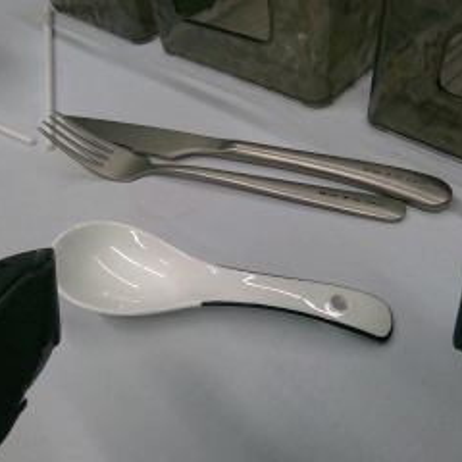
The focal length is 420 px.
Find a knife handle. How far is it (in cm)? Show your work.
Location: (422, 189)
Opposite edges: (233, 142), (449, 198)
Span in the image = √((449 − 233)² + (198 − 142)²) = 223 px
True span ≈ 10.7 cm
Depth = focal length × true span / span in the image = 420 × 10.7 / 223 = 20.2 cm
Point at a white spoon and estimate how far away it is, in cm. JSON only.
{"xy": [128, 276], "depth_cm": 17.7}
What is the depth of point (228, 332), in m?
0.159
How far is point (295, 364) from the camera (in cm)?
14.7
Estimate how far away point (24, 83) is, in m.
0.325
